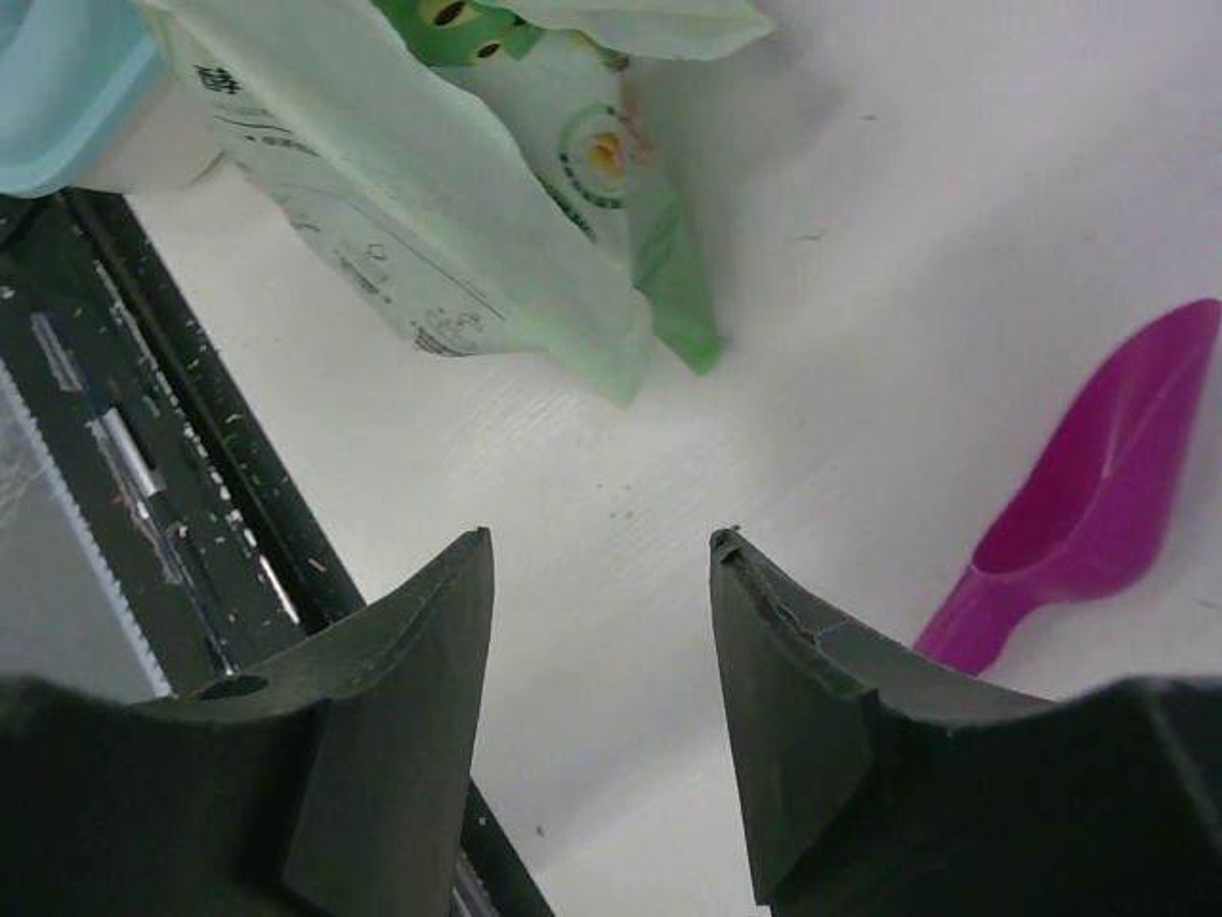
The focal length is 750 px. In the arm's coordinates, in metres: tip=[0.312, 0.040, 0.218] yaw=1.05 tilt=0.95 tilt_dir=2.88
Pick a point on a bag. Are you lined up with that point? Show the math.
Bag: pixel (451, 148)
Going straight down, the gripper lands at: (756, 504)
Offset right in the picture ≈ -0.070 m
Offset up in the picture ≈ 0.113 m
Picture right, in the arm's axes = (cos(yaw), sin(yaw)) = (cos(1.05), sin(1.05)) = (0.498, 0.867)
Picture up, in the arm's axes = (-sin(yaw), cos(yaw)) = (-0.867, 0.498)
Move = offset right × picture right + offset up × picture up = -0.070 × (0.498, 0.867) + 0.113 × (-0.867, 0.498) = (-0.133, -0.004) m
Goal = tip + move = (0.312, 0.040) + (-0.133, -0.004) = (0.179, 0.036) m
Distance to move = √((-0.133)² + (-0.004)²) = 0.133 m
Lined up (within 0.02 m)? 0.133 ≥ 0.02, so no
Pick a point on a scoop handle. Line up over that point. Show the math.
Scoop handle: pixel (965, 639)
Going straight down, the gripper lands at: (756, 504)
Offset right in the picture ≈ 0.086 m
Offset up in the picture ≈ -0.051 m
Picture right, in the arm's axes = (cos(yaw), sin(yaw)) = (cos(1.05), sin(1.05)) = (0.498, 0.867)
Picture up, in the arm's axes = (-sin(yaw), cos(yaw)) = (-0.867, 0.498)
Move = offset right × picture right + offset up × picture up = 0.086 × (0.498, 0.867) + (-0.051) × (-0.867, 0.498) = (0.087, 0.049) m
Goal = tip + move = (0.312, 0.040) + (0.087, 0.049) = (0.399, 0.089) m
Distance to move = √(0.087² + 0.049²) = 0.100 m
Already lined up (within 0.02 m)? 0.100 ≥ 0.02, so no
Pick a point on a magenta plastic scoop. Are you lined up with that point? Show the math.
Magenta plastic scoop: pixel (1079, 533)
Going straight down, the gripper lands at: (756, 504)
Offset right in the picture ≈ 0.128 m
Offset up in the picture ≈ -0.010 m
Picture right, in the arm's axes = (cos(yaw), sin(yaw)) = (cos(1.05), sin(1.05)) = (0.498, 0.867)
Picture up, in the arm's axes = (-sin(yaw), cos(yaw)) = (-0.867, 0.498)
Move = offset right × picture right + offset up × picture up = 0.128 × (0.498, 0.867) + (-0.010) × (-0.867, 0.498) = (0.072, 0.106) m
Goal = tip + move = (0.312, 0.040) + (0.072, 0.106) = (0.384, 0.146) m
Distance to move = √(0.072² + 0.106²) = 0.128 m
Lined up (within 0.02 m)? 0.128 ≥ 0.02, so no
